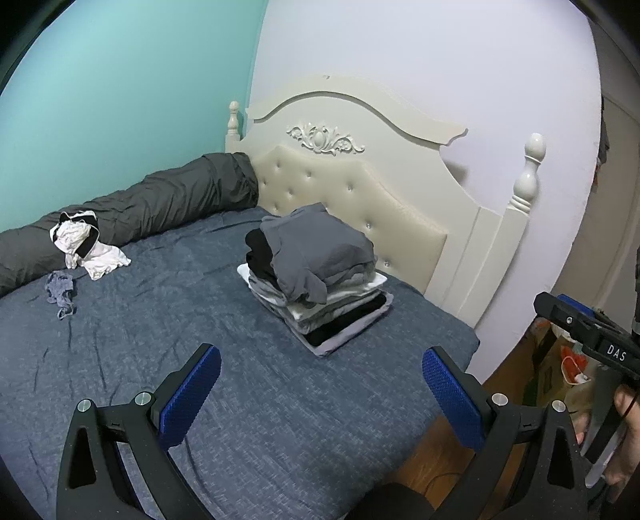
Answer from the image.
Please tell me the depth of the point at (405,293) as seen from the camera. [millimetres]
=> Close to 709 millimetres.
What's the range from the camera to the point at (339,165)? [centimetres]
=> Estimated at 77.8 centimetres.
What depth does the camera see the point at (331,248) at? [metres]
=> Roughly 0.479 metres.
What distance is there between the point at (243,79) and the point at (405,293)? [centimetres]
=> Straight line: 139.9 centimetres.
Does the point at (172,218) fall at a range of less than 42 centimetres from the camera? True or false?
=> false
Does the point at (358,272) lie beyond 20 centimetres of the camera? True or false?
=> true
